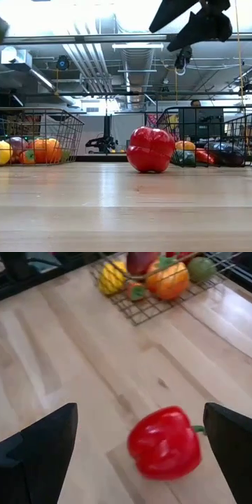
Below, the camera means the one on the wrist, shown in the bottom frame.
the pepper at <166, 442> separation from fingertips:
14.0 centimeters.
